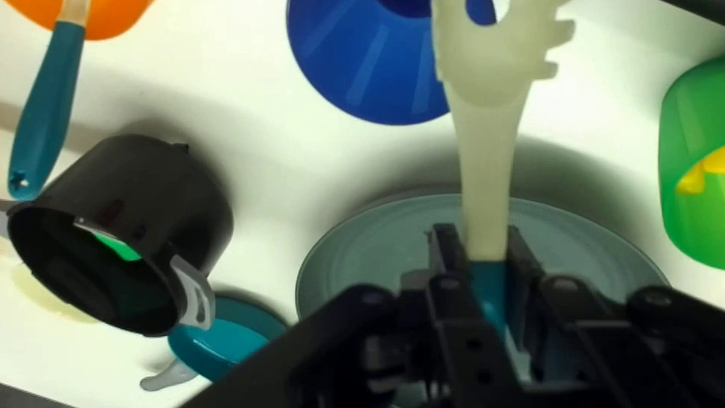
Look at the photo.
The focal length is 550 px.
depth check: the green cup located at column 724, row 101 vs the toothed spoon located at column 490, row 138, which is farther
the green cup
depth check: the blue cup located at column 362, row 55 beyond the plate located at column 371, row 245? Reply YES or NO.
NO
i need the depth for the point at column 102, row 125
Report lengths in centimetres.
36.3 centimetres
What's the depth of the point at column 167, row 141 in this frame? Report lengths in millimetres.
362 millimetres
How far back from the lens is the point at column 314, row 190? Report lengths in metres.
0.365 metres
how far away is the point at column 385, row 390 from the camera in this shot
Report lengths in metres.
0.124 metres
